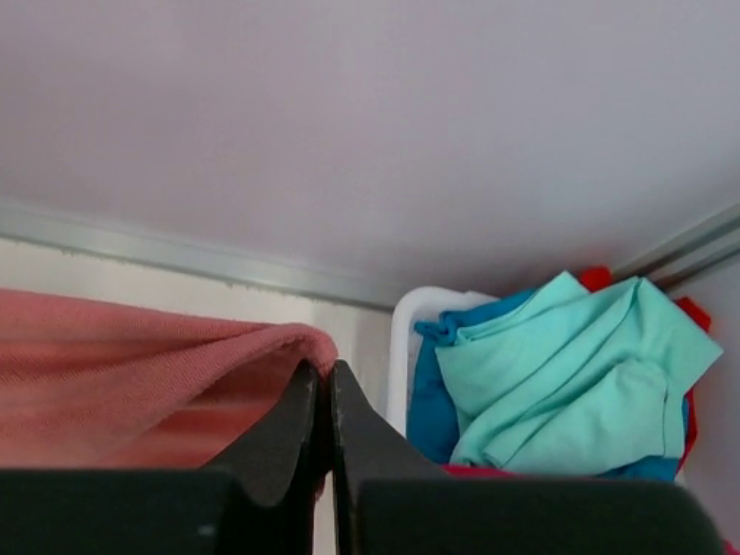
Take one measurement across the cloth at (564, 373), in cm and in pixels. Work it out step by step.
Real size ≈ 18.6 cm
Edge pixels: (442, 368), (697, 379)
Size in pixels = √((697 - 442)² + (379 - 368)²) = 255 px
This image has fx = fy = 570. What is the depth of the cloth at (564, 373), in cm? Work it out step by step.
Distance = focal length × real size / size in pixels = 570 × 18.6 / 255 = 41.6 cm
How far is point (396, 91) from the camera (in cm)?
32.4
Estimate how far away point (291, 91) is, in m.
0.326
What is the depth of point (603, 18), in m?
0.276
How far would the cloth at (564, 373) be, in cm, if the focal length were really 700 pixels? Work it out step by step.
Distance = focal length × real size / size in pixels = 700 × 18.6 / 255 = 51.1 cm
